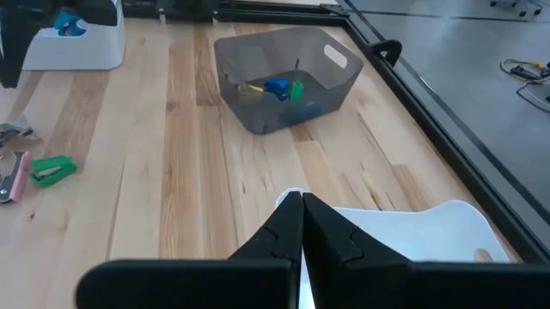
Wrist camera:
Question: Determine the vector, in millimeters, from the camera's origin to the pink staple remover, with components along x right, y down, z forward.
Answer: (-267, 25, 285)

